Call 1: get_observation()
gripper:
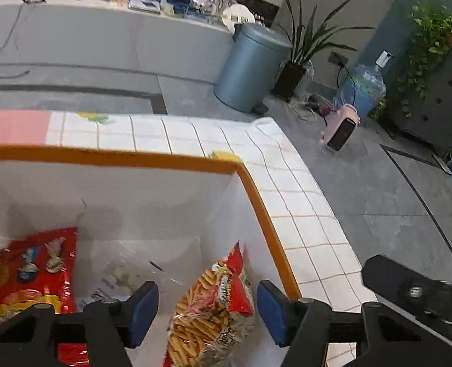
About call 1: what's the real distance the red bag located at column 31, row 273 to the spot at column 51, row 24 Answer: 127.1 cm.
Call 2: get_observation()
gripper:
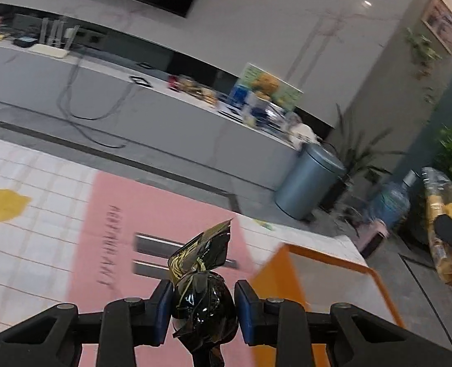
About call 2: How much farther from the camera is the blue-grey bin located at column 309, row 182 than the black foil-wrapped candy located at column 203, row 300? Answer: 149.4 cm.
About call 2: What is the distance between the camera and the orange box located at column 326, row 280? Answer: 46.7 cm.
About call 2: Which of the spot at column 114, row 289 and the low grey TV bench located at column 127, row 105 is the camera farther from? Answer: The low grey TV bench located at column 127, row 105.
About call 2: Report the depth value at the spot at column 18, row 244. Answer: 32.2 cm.
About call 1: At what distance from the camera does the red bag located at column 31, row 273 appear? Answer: 18.9 cm.
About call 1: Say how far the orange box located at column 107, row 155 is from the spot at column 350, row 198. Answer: 126.5 cm.
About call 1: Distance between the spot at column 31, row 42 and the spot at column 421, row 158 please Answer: 287.0 cm.
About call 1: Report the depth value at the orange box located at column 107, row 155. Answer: 20.4 cm.
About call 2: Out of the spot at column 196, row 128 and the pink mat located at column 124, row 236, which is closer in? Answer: The pink mat located at column 124, row 236.
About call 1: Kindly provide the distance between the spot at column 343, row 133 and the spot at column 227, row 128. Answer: 109.3 cm.
